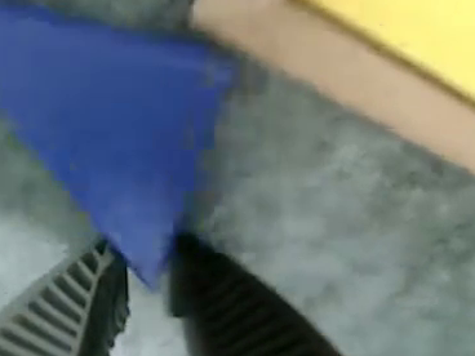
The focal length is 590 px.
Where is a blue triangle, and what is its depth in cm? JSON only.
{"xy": [114, 106], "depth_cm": 10.1}
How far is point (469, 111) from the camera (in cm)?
11.0
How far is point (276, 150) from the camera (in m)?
0.116
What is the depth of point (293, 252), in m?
0.128
